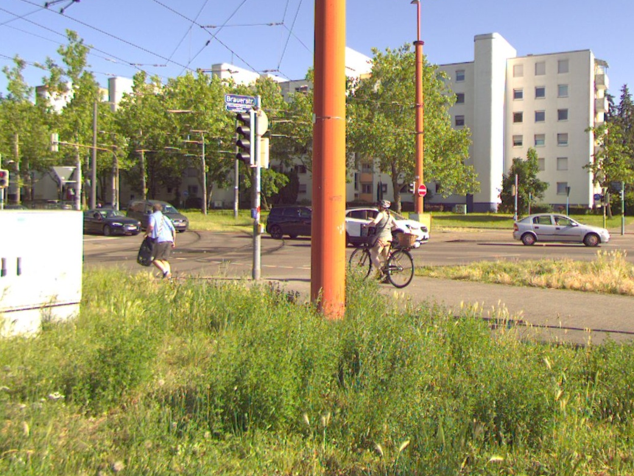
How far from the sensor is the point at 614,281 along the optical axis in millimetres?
11137

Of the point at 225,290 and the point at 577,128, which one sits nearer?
the point at 225,290

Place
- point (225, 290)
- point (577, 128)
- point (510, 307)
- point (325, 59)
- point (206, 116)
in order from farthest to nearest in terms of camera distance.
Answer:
point (577, 128)
point (206, 116)
point (510, 307)
point (225, 290)
point (325, 59)

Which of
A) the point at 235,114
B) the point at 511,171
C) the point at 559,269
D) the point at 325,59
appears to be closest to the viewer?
the point at 325,59

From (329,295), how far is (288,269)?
6.85m

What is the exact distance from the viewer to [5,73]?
2022 inches

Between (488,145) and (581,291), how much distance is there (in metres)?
61.4

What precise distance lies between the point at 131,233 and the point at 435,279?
72.3ft

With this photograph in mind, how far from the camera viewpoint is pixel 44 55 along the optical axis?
4570 cm

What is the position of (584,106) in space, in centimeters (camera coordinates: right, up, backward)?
(3104, 1453, -6651)

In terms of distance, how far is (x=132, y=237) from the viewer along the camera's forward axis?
28.4 meters

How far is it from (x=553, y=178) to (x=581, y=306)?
65.4m

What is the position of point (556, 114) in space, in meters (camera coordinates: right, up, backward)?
(28.32, 13.93, -68.35)

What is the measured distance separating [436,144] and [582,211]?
16.2 m

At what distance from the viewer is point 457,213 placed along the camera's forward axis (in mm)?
62209

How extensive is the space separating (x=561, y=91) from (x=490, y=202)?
1515 centimetres

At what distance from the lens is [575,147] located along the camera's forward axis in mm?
67259

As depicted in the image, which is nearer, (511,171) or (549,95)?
(511,171)

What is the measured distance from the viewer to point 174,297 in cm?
764

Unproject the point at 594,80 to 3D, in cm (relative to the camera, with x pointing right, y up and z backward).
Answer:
(3345, 1815, -6890)

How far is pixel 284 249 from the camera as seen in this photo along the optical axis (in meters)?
21.5

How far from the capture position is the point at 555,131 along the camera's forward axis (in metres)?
68.4

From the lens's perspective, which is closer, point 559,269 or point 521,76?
point 559,269
